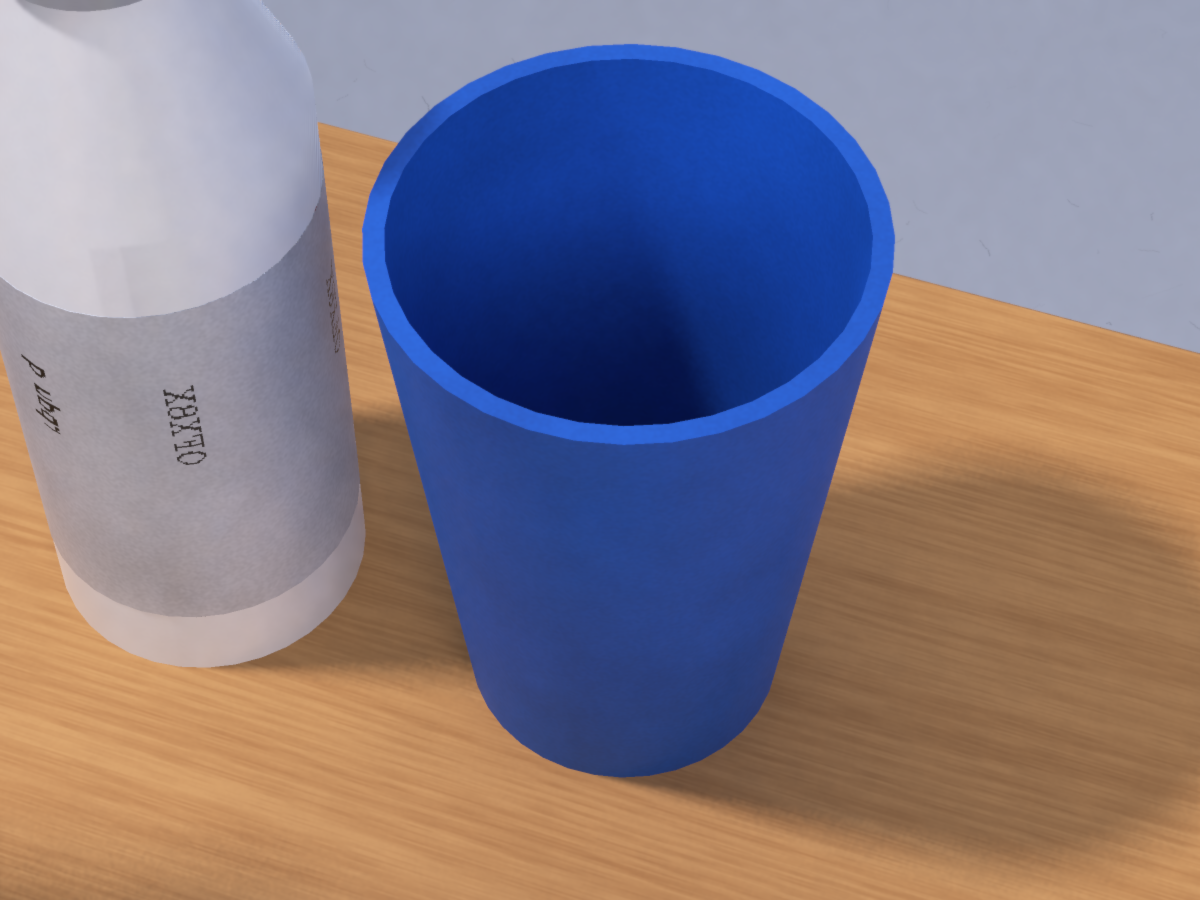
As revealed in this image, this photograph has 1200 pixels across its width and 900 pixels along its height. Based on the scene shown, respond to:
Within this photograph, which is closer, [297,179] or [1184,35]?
[297,179]

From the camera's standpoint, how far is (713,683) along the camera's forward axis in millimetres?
421

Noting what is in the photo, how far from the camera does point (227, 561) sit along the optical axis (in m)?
0.433

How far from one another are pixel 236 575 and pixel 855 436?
0.114m

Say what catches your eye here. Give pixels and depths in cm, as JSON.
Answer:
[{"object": "cup", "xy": [627, 310], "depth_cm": 43.3}]

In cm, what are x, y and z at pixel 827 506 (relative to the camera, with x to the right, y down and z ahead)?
(3.9, 1.0, 47.5)

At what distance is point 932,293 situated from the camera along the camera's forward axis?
50.4 centimetres

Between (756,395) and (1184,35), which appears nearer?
(756,395)

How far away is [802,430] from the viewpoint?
369 millimetres

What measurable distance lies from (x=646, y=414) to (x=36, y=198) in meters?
0.117

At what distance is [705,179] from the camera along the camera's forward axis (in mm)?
410

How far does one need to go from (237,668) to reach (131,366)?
0.079 metres

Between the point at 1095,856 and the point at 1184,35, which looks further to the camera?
the point at 1184,35

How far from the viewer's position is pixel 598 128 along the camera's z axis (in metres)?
0.406

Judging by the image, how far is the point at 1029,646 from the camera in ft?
1.501

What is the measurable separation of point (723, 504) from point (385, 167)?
0.066 m

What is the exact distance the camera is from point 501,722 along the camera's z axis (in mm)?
447

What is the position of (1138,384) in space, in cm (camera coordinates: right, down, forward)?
(9.5, -1.2, 49.1)
